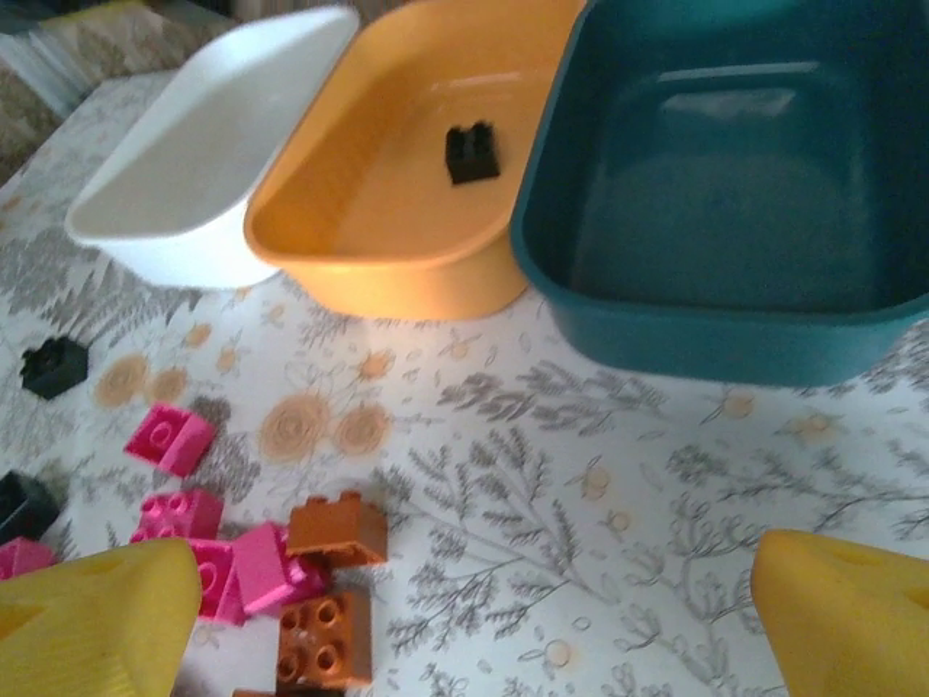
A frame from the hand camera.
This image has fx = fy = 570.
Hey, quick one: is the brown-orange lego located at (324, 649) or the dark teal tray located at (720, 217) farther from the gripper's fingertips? the dark teal tray
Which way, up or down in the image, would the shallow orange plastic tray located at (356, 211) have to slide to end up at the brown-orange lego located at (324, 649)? down
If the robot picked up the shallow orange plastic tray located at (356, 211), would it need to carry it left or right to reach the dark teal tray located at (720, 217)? right
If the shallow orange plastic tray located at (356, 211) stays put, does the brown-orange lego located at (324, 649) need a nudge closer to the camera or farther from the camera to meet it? farther
